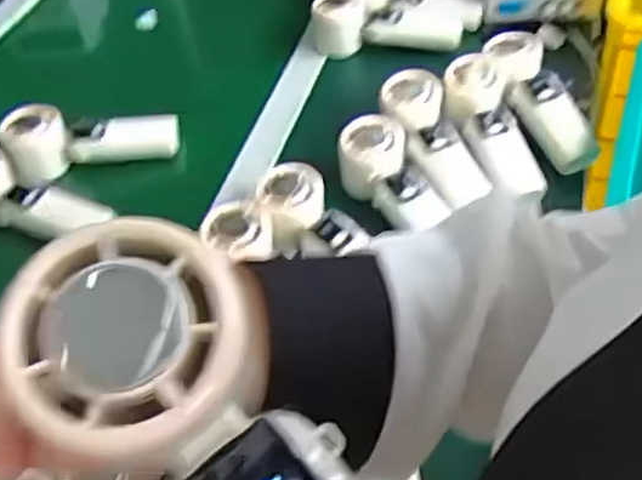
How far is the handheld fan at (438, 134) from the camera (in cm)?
66.4
